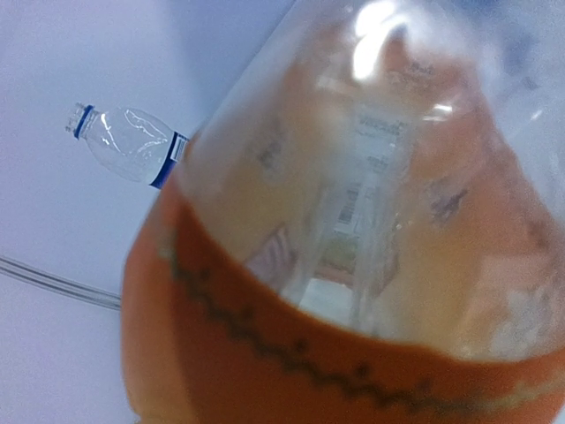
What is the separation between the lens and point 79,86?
1.503 ft

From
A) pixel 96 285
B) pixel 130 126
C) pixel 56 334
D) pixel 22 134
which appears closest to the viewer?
pixel 130 126

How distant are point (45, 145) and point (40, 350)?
415mm

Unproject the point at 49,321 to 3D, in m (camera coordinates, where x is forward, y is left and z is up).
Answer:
(0.499, 0.513, -0.254)

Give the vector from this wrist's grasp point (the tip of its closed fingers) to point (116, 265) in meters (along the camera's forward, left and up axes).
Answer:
(0.572, 0.411, -0.092)

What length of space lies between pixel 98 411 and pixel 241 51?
0.78m

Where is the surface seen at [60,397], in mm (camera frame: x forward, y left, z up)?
(373, 404, -348)

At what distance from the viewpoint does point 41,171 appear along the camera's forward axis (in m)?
0.49

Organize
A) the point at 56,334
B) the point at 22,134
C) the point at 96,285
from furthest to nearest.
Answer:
1. the point at 96,285
2. the point at 56,334
3. the point at 22,134

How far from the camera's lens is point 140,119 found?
0.762 feet

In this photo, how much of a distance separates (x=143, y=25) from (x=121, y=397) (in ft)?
2.41

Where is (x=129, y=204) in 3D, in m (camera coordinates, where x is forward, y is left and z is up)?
(0.616, 0.339, 0.007)

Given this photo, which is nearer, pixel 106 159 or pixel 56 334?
pixel 106 159

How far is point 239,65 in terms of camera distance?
23.17 inches

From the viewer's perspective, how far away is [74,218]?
1.857ft

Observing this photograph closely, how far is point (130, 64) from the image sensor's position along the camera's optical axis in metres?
0.49

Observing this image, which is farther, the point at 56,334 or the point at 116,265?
the point at 116,265

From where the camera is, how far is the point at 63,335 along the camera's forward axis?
0.50 m

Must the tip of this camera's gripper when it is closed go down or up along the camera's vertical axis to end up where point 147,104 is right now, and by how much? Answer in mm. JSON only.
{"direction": "up", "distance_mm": 260}

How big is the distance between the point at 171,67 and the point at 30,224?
47.1cm

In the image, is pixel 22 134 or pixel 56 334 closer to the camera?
pixel 22 134

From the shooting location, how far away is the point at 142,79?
513 millimetres

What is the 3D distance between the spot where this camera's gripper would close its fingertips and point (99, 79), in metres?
0.60

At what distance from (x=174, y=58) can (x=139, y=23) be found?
4.07 inches

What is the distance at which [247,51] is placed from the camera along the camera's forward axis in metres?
0.58
